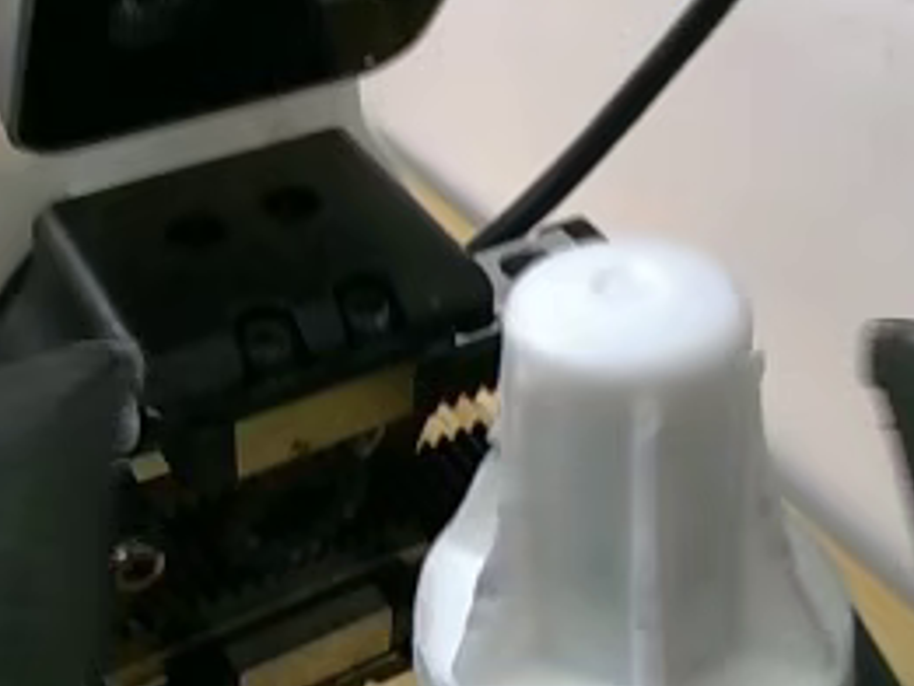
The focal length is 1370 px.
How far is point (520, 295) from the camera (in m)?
0.081
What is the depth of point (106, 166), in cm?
13.9
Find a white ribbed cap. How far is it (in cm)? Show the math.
Location: (635, 649)
Endpoints: (418, 614), (849, 614)
Apparent size = 849 − 418 = 431 px
Real size ≈ 2.7 cm
Distance from the camera = focal length × real size / apparent size = 1370 × 2.7 / 431 = 8.6 cm
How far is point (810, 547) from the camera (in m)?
0.088
